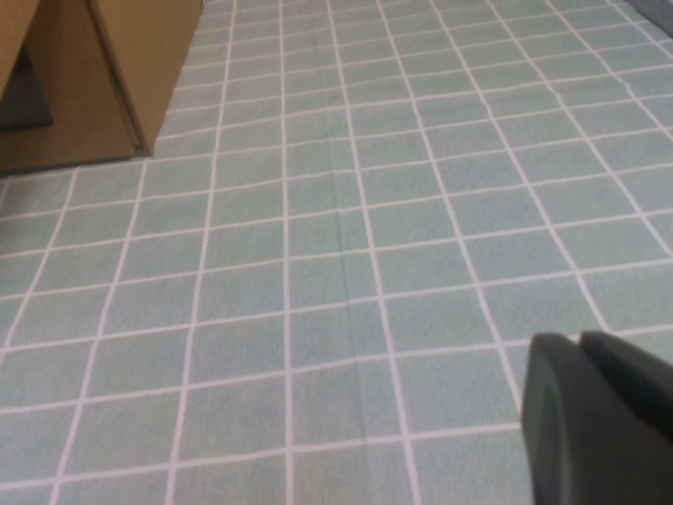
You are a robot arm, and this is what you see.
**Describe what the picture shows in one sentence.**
A pale green surface with a grid of whitish lines fills most of the view, with a brown box-like object at the upper left and a blurry dark gripper part at the lower right.

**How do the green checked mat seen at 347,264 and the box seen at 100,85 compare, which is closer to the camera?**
green checked mat

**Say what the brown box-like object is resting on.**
The green surface with grid lines.

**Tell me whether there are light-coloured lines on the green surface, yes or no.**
Yes, there are.

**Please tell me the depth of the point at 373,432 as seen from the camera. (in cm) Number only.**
24.7

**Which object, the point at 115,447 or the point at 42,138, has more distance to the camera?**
point at 42,138

